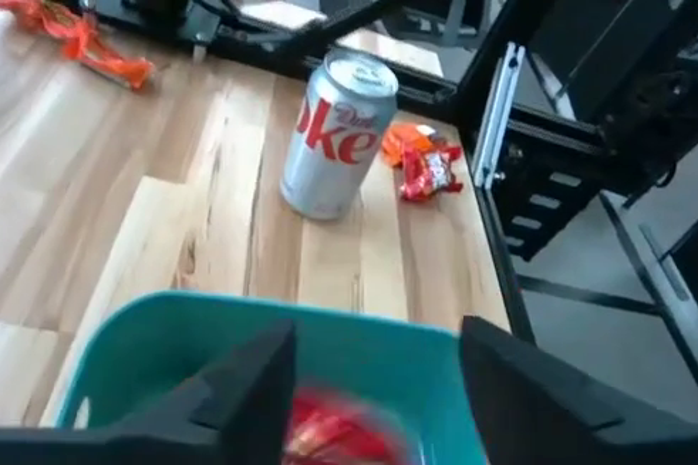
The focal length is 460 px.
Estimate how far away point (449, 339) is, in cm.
25.7
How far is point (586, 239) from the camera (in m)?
2.131
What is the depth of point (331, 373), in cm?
27.4
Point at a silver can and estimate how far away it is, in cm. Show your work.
Location: (337, 138)
Opposite edges: (314, 217), (366, 53)
Size in the image = √((366 − 314)² + (217 − 53)²) = 172 px
Actual size ≈ 13.1 cm
Depth = focal length × actual size ÷ size in the image = 460 × 13.1 ÷ 172 = 35.0 cm
